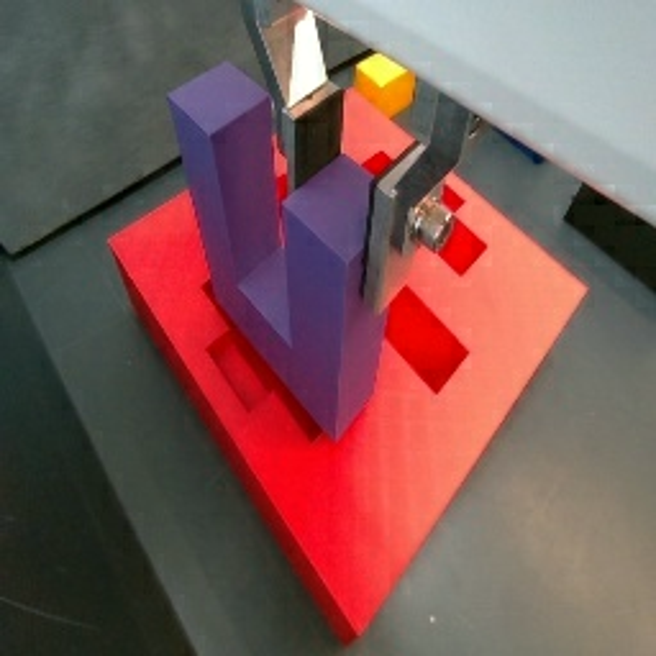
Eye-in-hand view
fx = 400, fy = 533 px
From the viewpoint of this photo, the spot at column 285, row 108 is 0.131 meters away.
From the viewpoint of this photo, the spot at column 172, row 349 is 0.237 meters away.
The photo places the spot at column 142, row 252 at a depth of 0.257 meters.
